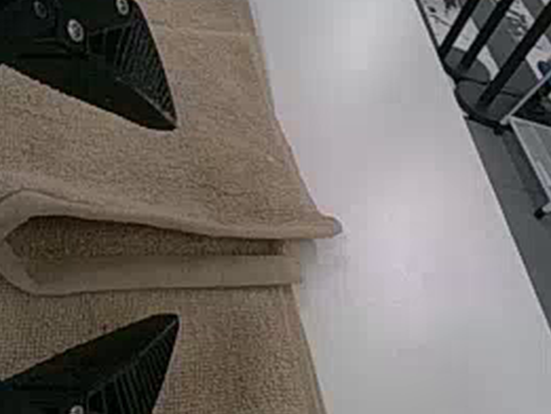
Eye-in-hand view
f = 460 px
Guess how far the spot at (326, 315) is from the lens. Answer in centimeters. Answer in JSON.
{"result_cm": 25}
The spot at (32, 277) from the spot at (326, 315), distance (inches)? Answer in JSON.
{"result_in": 5}
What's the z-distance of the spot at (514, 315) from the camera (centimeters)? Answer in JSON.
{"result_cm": 28}
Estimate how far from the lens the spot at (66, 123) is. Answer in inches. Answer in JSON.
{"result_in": 10}
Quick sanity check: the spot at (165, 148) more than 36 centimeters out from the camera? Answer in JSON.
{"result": false}
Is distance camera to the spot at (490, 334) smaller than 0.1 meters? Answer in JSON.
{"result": false}
